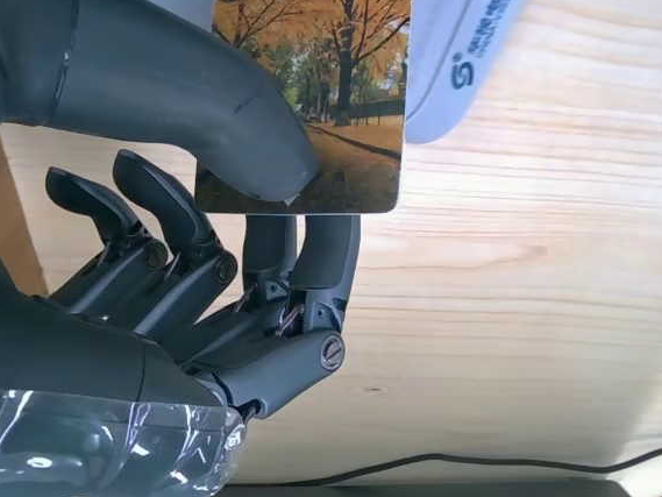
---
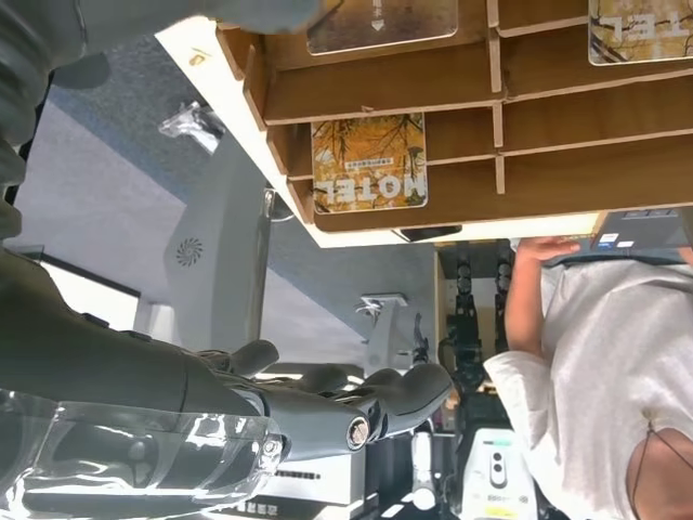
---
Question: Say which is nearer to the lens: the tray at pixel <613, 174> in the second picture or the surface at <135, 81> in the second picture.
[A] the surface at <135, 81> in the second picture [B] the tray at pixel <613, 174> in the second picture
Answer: B

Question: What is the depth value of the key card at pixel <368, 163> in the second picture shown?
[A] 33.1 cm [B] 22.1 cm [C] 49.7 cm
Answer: B

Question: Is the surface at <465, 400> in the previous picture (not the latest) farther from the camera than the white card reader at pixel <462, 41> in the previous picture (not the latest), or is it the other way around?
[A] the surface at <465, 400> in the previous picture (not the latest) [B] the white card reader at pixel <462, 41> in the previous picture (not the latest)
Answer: A

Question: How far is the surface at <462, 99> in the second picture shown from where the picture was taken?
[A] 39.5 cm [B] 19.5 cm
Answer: B

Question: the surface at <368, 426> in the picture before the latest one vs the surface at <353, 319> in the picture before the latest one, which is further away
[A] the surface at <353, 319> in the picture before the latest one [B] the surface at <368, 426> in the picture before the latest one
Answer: B

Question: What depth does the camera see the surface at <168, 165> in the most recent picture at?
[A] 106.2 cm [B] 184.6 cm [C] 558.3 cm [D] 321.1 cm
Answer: B

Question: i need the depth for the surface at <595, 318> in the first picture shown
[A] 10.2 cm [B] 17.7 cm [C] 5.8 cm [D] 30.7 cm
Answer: D

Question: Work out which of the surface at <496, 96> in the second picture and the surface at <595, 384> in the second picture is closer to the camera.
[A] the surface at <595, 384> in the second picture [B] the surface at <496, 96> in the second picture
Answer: B

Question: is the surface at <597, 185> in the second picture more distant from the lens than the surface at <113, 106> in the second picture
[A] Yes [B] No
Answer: B

